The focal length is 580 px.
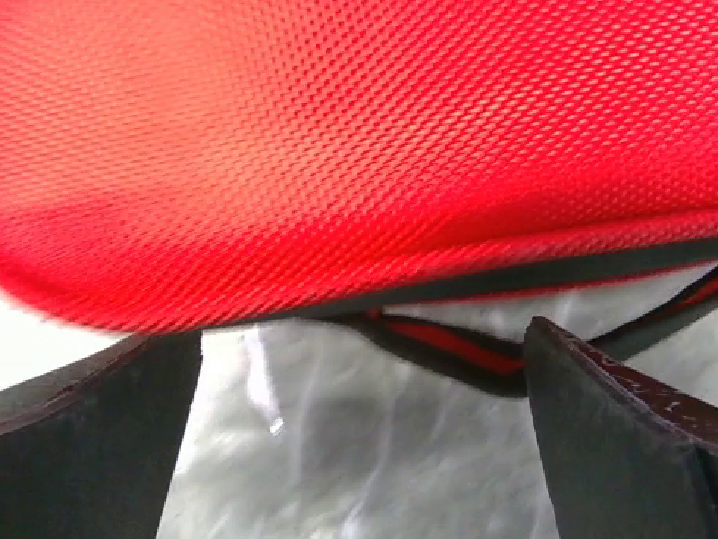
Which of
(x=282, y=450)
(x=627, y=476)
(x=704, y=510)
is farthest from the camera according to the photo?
(x=282, y=450)

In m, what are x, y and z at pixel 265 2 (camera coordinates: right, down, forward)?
(-0.015, -0.044, 0.093)

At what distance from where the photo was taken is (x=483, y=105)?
0.298 ft

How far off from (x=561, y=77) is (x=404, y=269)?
0.132ft

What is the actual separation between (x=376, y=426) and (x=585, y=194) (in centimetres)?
12.2

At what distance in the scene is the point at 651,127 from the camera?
90 mm

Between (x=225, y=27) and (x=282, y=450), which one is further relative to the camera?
(x=282, y=450)

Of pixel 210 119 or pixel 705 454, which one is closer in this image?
pixel 705 454

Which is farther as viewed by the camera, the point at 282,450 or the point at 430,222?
the point at 282,450

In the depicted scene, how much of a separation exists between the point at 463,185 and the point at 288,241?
0.096 feet

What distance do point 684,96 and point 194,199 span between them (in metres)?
0.081

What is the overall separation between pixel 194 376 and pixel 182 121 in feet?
0.244

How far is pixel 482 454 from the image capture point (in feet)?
0.622

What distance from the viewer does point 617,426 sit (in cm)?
8.8

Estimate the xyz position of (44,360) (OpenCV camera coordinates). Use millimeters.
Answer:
(-103, 30, 193)

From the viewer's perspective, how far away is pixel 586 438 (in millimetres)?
102

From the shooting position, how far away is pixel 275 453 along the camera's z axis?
19.1cm

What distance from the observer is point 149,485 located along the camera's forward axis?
0.119 meters

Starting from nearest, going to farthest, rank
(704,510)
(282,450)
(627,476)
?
(704,510)
(627,476)
(282,450)

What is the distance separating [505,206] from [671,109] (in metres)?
0.031

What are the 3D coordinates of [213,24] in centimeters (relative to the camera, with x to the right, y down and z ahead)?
(-2.4, -4.0, 9.4)

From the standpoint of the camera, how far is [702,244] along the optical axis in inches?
3.72

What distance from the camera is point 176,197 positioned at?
0.308 feet
